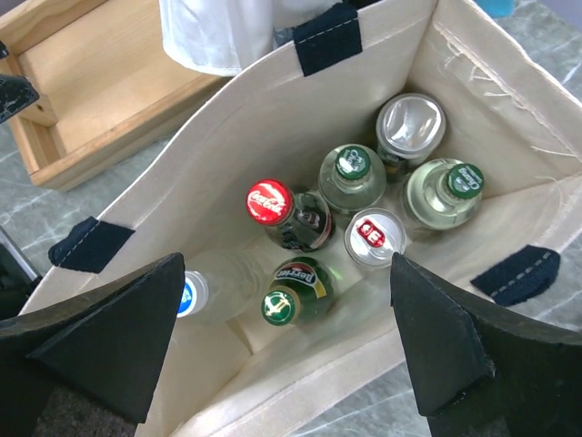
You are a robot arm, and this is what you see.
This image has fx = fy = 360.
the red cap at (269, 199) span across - 25 millimeters
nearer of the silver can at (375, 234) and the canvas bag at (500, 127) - the canvas bag
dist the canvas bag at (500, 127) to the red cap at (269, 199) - 160 millimeters
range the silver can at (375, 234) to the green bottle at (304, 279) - 73 millimeters
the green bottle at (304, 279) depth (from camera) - 311 millimeters
